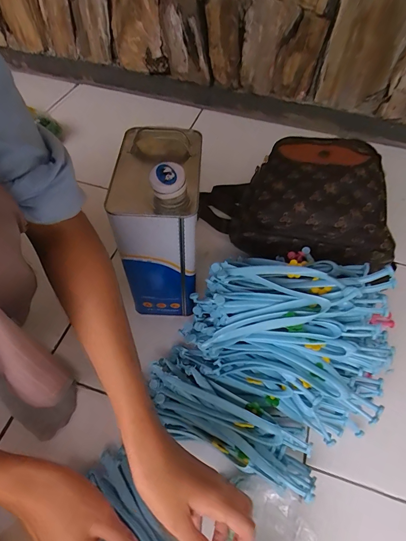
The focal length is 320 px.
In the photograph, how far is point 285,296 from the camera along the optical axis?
38.0 cm

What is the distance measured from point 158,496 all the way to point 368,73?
85.6cm

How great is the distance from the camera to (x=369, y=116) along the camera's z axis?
77.9 cm

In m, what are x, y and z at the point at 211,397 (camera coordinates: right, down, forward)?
(0.011, 0.163, 0.406)

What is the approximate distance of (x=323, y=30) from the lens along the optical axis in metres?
0.671

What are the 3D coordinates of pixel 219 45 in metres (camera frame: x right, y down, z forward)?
(0.039, -0.537, 0.753)

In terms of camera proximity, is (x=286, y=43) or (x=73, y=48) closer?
(x=286, y=43)

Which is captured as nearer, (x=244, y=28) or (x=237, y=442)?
(x=237, y=442)

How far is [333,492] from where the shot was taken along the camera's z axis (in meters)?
0.417

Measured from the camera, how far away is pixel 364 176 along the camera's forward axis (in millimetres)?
501

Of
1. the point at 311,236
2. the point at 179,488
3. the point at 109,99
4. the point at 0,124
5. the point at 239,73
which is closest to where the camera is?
the point at 0,124

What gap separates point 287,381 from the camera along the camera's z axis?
39.1 centimetres

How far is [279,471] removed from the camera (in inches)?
14.07

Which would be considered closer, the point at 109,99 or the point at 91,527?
the point at 91,527

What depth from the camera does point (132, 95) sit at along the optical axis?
90.6 centimetres

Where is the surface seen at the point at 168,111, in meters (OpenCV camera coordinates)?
(-0.100, -0.459, 0.909)

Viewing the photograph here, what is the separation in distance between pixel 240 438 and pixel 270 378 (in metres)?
0.080

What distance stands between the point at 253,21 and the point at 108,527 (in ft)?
2.931

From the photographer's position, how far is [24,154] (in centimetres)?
24.2

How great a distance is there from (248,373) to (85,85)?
3.051 ft

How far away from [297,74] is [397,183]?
1.388 ft

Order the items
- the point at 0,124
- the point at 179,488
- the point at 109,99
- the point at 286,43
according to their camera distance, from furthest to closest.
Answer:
the point at 109,99, the point at 286,43, the point at 179,488, the point at 0,124

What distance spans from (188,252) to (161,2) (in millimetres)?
688
